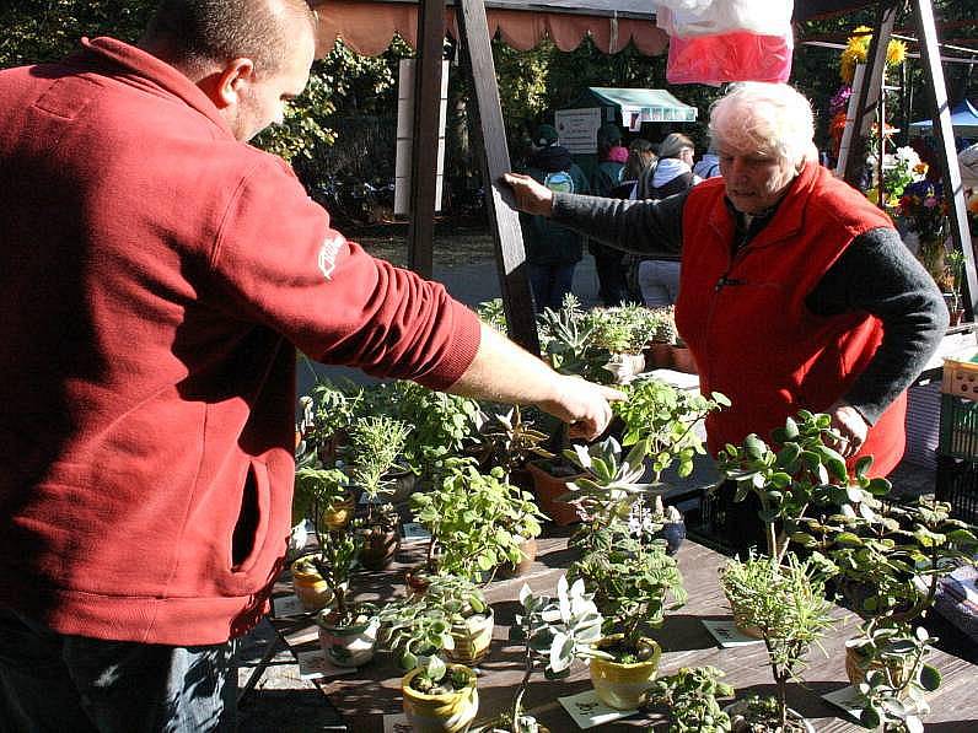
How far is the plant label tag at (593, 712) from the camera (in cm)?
153.7
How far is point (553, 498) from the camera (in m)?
2.330
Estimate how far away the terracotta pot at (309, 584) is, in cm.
194.7
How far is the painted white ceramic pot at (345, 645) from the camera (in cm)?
170.1
